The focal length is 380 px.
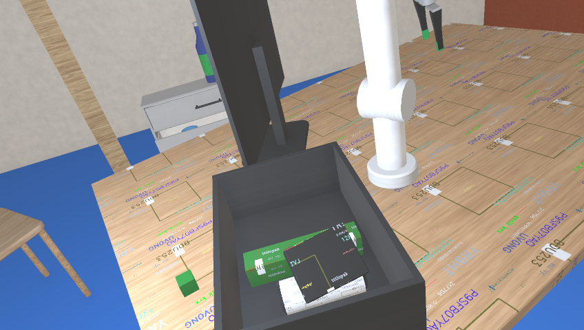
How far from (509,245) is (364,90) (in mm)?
365

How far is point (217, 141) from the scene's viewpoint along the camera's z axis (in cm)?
116.6

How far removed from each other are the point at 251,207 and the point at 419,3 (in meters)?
0.601

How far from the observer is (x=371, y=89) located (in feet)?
2.365

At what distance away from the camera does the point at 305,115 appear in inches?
46.95

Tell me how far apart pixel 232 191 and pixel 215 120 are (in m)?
1.394

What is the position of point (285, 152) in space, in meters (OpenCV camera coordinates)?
(-0.017, -0.032, 1.005)

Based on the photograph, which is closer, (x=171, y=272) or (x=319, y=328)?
(x=319, y=328)

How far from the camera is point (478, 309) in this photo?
54.4 cm

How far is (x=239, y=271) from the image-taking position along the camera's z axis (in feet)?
2.283

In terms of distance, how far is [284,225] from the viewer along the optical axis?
0.775 metres

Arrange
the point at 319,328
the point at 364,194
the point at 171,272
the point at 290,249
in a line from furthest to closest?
the point at 171,272 > the point at 364,194 > the point at 290,249 > the point at 319,328

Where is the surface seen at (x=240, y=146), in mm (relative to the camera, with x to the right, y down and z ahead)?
(-102, -37, 753)

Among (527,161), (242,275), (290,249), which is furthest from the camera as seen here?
(527,161)

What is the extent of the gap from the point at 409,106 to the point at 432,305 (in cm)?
36.1

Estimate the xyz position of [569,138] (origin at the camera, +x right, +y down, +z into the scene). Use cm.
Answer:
(59.8, -5.7, 82.6)

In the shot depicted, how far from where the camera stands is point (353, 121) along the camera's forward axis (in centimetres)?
109.6

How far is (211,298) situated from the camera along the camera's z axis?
0.660 m

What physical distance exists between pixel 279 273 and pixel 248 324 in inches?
3.75

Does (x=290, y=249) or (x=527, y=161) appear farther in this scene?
(x=527, y=161)

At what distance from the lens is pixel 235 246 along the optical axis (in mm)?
742

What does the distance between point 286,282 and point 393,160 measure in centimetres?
35.3

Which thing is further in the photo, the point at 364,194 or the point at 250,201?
the point at 250,201
